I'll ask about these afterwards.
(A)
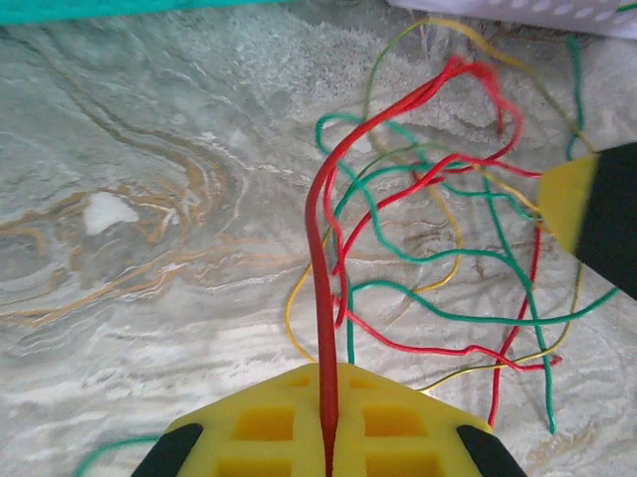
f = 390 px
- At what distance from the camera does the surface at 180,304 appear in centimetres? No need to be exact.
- About 18 cm.
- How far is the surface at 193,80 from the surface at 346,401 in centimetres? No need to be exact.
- About 17 cm.
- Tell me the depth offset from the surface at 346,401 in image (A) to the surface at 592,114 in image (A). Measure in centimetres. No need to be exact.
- About 18 cm.
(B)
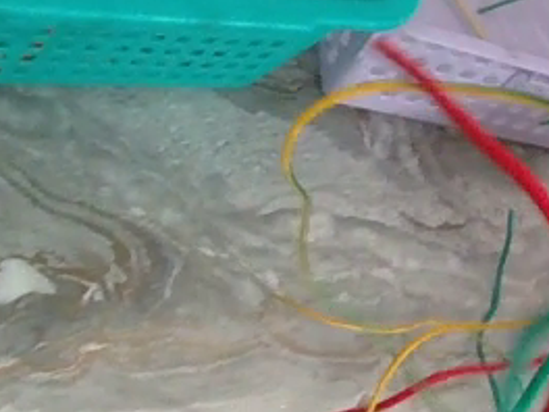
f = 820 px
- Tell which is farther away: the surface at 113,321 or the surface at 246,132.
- The surface at 246,132.
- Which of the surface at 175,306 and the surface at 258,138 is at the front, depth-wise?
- The surface at 175,306.
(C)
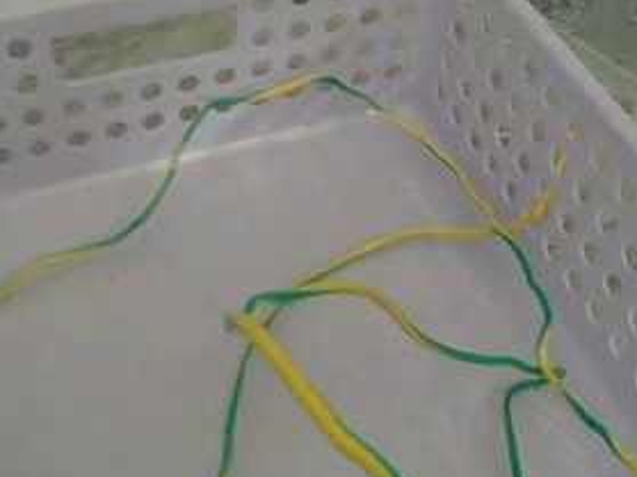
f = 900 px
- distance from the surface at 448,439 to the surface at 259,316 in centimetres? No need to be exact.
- About 8 cm.
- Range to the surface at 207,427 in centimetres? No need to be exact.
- About 29 cm.
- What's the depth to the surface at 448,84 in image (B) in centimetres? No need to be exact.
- About 42 cm.
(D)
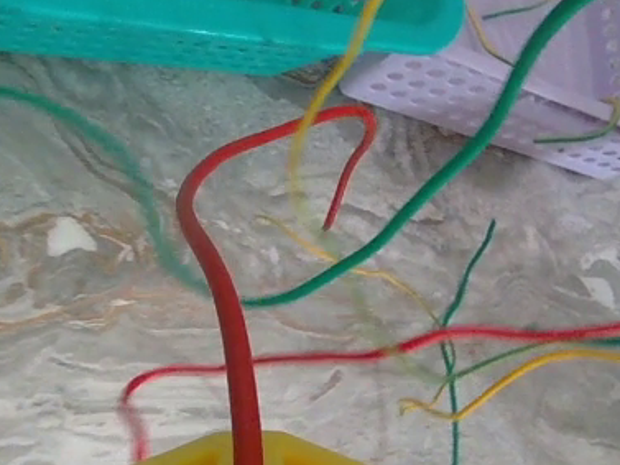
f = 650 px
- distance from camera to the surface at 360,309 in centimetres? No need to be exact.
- About 36 cm.
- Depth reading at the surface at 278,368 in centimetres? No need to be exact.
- About 32 cm.
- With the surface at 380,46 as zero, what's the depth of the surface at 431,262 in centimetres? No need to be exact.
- About 13 cm.
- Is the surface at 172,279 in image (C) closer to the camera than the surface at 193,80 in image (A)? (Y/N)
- N.
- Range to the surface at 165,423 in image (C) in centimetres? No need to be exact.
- About 29 cm.
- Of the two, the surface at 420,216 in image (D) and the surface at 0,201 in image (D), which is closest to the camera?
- The surface at 0,201 in image (D).
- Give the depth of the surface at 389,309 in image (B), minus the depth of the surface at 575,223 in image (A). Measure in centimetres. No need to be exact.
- 26 cm.
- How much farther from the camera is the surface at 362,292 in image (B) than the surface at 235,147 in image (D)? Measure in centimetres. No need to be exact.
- 6 cm.
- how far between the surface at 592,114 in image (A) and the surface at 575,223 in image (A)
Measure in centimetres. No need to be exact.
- About 17 cm.
